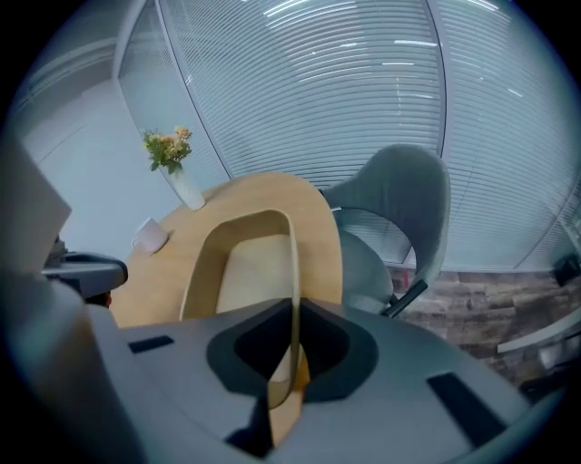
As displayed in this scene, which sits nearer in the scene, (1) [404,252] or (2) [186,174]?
(2) [186,174]

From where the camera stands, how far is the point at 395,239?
2.216 ft

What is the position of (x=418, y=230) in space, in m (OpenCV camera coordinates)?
(0.383, 0.002, 0.329)

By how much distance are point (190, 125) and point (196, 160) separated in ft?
0.866

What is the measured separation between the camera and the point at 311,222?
242mm

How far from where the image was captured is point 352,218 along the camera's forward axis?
0.717 metres

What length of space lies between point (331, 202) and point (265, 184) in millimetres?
318

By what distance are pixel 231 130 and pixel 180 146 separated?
354 mm

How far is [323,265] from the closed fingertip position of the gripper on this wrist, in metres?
0.086

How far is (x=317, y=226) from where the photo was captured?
232mm

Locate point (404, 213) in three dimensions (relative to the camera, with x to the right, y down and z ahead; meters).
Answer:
(0.367, -0.054, 0.371)

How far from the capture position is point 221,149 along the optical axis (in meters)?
0.681

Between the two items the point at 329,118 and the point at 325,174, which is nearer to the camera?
the point at 329,118

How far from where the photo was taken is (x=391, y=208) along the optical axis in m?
0.418

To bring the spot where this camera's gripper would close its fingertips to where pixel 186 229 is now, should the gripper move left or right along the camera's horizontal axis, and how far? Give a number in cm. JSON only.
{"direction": "left", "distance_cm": 34.2}

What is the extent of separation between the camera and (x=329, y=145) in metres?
0.482

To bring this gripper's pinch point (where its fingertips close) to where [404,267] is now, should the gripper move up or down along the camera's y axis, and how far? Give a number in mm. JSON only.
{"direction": "down", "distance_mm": 214}

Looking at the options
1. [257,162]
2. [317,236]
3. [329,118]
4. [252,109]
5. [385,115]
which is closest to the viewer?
[317,236]

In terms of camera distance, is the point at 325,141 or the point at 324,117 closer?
the point at 324,117

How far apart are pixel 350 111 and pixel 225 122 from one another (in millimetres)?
594

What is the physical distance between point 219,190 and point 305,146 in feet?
1.440

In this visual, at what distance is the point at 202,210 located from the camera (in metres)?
0.461

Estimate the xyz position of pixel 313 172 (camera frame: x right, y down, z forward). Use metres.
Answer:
(0.100, -0.261, 0.593)

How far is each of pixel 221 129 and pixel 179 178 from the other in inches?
16.57

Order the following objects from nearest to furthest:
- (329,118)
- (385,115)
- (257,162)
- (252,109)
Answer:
(385,115)
(329,118)
(252,109)
(257,162)

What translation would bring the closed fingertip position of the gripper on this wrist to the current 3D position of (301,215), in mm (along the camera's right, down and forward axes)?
(27, -82, 159)

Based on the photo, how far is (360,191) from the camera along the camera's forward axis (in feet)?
1.656
